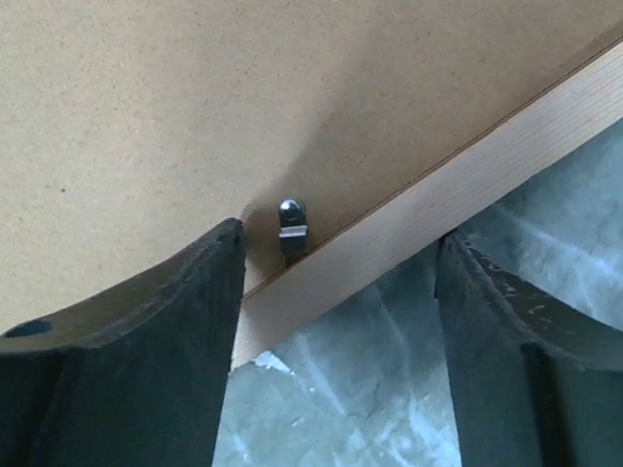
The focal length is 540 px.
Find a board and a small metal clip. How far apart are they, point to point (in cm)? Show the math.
Board: pixel (158, 46), depth ≈ 14.9 cm
Small metal clip: pixel (290, 209), depth ≈ 14.9 cm
Gap in the image plane ≈ 5.8 cm
Depth gap = 14.9 − 14.9 = 0.0 cm
Total distance = √(gap in the image plane² + depth gap²) = √(5.8² + 0.0²) = 5.8 cm
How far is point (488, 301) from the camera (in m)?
0.091
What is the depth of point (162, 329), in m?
0.085
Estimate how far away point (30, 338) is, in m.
0.070
